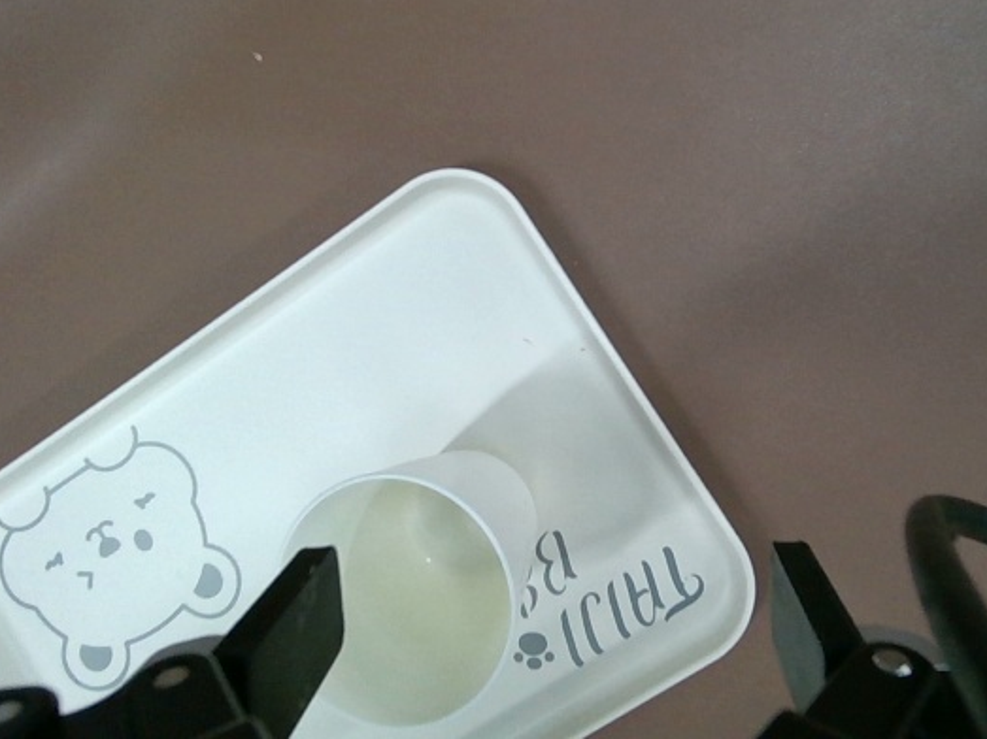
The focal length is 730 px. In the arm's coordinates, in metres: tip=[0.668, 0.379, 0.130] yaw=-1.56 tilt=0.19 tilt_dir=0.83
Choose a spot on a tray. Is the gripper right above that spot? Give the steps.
Tray: pixel (433, 328)
Spot straight below the gripper: (617, 442)
Error right in the image ≈ -0.074 m
Error up in the image ≈ 0.047 m
Image right, in the arm's axes = (cos(yaw), sin(yaw)) = (cos(-1.56), sin(-1.56)) = (0.011, -1.000)
Image up, in the arm's axes = (-sin(yaw), cos(yaw)) = (1.000, 0.011)
Move = error right * image right + error up * image up = -0.074 * (0.011, -1.000) + 0.047 * (1.000, 0.011) = (0.046, 0.075) m
Goal = tip + move = (0.668, 0.379) + (0.046, 0.075) = (0.714, 0.454) m
Length of the move = sqrt(0.046^2 + 0.075^2) = 0.088 m
Lined up (within 0.02 m)? 0.088 >= 0.02, so no
